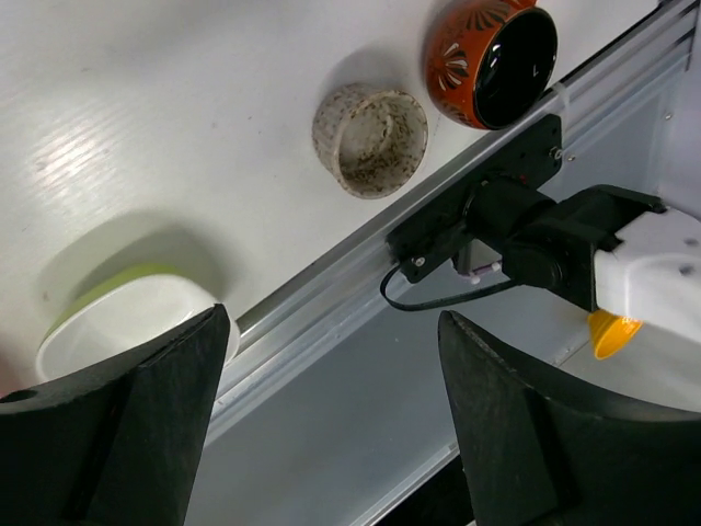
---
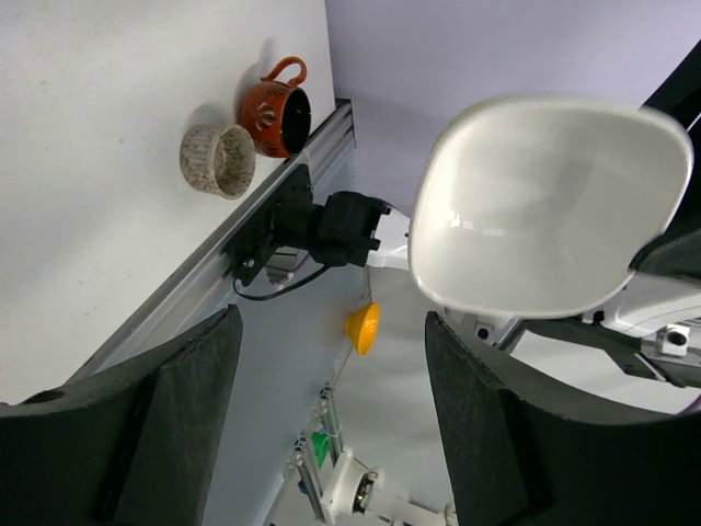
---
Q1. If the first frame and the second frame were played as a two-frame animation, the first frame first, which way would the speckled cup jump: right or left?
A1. left

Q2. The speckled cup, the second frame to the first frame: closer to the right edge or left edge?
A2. right edge

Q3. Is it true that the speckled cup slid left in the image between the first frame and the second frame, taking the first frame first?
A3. yes

